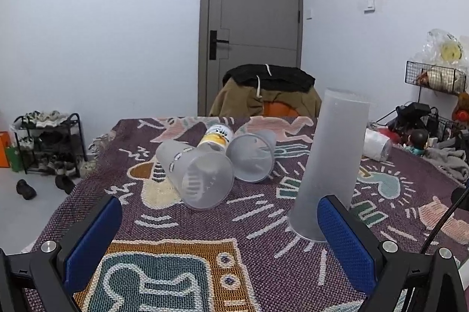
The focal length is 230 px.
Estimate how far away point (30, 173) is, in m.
1.586
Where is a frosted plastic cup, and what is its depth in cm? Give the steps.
Pixel: (200, 175)
Edges: (173, 184), (222, 153)
Size in the image = √((222 - 173)² + (184 - 153)²) = 58 px
True size ≈ 8.1 cm
Distance = focal length · true size / size in the image = 230 · 8.1 / 58 = 32.1 cm
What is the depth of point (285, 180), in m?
0.405
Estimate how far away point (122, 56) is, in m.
1.653
